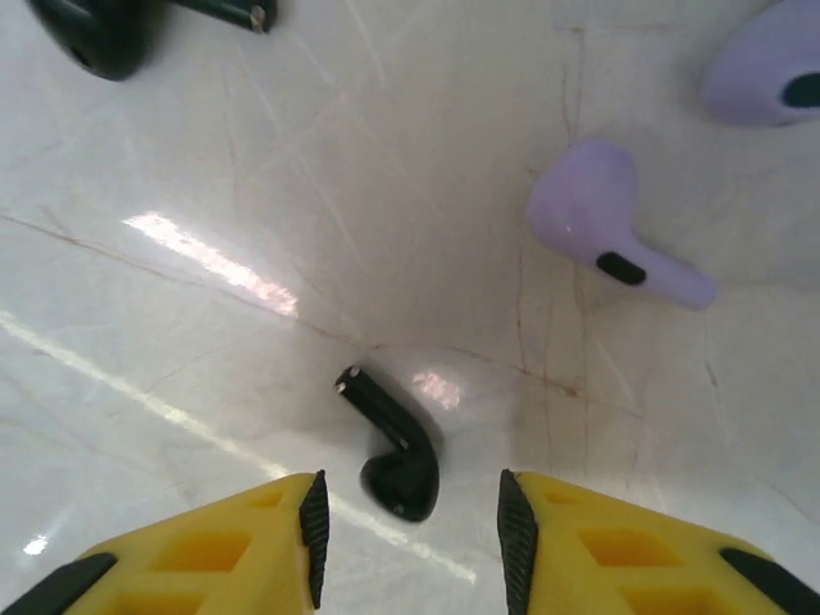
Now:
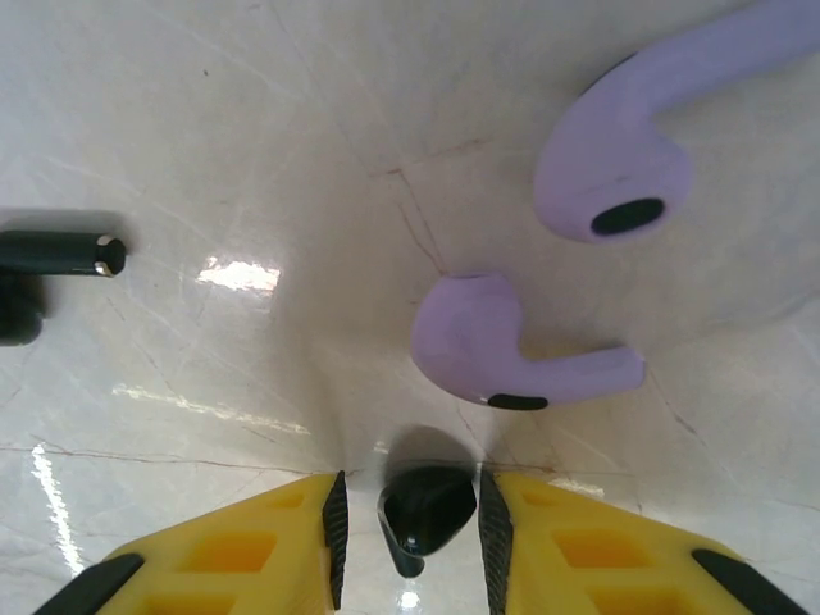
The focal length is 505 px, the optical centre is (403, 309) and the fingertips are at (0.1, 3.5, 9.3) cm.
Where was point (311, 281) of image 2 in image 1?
[445, 115]
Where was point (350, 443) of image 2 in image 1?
[394, 312]
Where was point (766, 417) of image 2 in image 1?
[782, 385]
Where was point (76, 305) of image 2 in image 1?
[184, 62]
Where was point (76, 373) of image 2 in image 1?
[138, 144]
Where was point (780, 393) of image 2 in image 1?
[801, 364]
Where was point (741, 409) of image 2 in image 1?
[764, 371]
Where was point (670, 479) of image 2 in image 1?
[674, 431]
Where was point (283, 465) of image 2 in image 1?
[310, 319]
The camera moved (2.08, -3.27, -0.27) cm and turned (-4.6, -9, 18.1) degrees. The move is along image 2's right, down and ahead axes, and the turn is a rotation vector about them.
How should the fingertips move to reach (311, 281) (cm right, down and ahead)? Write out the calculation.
Same point in image 1: (445, 115)
Lens distortion: small
With the camera's turn undone = (445, 115) rotated by (4.6, 9, -18.1) degrees = (455, 47)
Disparity in y = 47 - 281 = -234 px
Pixels from centre = 47 - 309 = -262 px
Depth = (focal length × move down - pixels from centre × move ahead) / disparity = (505 × (-3.27) - (-262) × (-0.27)) / (-234) = (-1651.35 - 70.74) / (-234) = -1722.09 / (-234) = 7.4 cm
Right of the camera = (x - centre x) × depth / focal length = (311 - 403) × 7.4 / 505 = -1.3 cm
Down from the camera = (y - centre y) × depth / focal length = (281 - 309) × 7.4 / 505 = -0.4 cm
From the fingertips = (right, down, depth) - fingertips = (-1.3, -0.4, 7.4) - (0.1, 3.5, 9.3) = (-1.4, -3.9, -1.9) cm
Between the fingers? no
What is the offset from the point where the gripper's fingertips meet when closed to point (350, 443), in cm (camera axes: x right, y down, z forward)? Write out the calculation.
Same point in image 1: (394, 312)
Lens distortion: small
With the camera's turn undone = (394, 312) rotated by (4.6, 9, -18.1) degrees = (468, 262)
Disparity in y = 262 - 443 = -181 px
Pixels from centre = 262 - 309 = -47 px
Depth = (focal length × move down - pixels from centre × move ahead) / disparity = (505 × (-3.27) - (-47) × (-0.27)) / (-181) = (-1651.35 - 12.69) / (-181) = -1664.04 / (-181) = 9.2 cm
Right of the camera = (x - centre x) × depth / focal length = (350 - 403) × 9.2 / 505 = -1.0 cm
Down from the camera = (y - centre y) × depth / focal length = (443 - 309) × 9.2 / 505 = 2.4 cm
From the fingertips = (right, down, depth) - fingertips = (-1.0, 2.4, 9.2) - (0.1, 3.5, 9.3) = (-1.1, -1.1, -0.1) cm
Between the fingers? maybe
